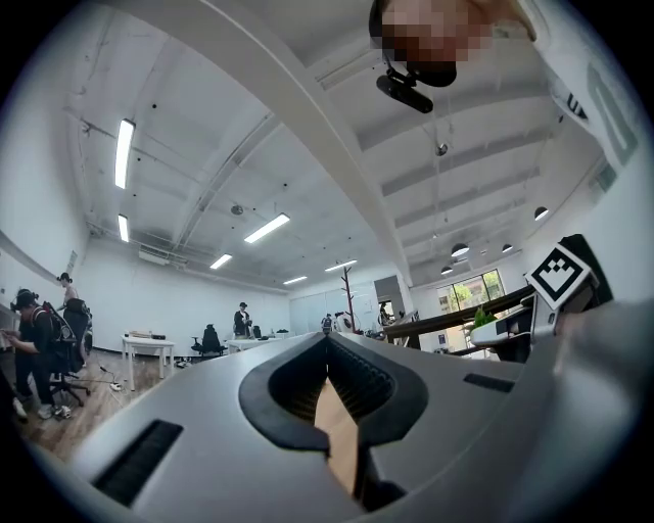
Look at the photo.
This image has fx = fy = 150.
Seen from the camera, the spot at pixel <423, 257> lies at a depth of 6.53 meters.
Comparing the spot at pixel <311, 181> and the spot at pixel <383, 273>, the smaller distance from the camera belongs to the spot at pixel <311, 181>.
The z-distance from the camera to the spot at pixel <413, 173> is 2.97 meters.
